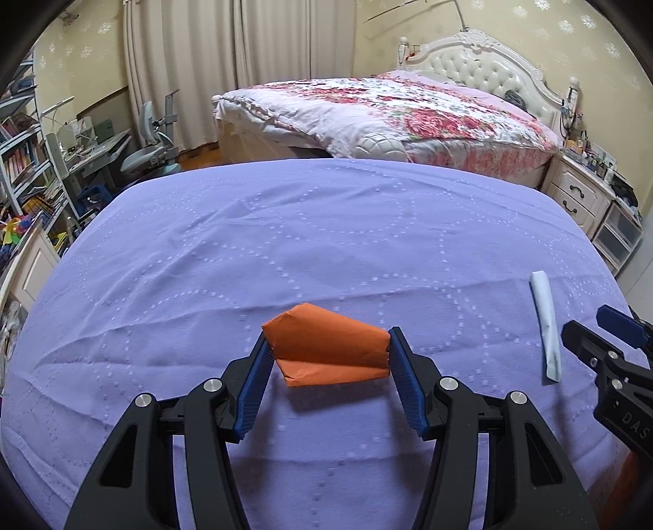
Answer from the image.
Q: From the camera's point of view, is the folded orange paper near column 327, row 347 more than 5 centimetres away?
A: Yes.
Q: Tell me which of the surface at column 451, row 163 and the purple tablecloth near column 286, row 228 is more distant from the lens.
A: The surface at column 451, row 163.
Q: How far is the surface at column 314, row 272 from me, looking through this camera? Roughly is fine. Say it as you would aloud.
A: Eighteen centimetres.
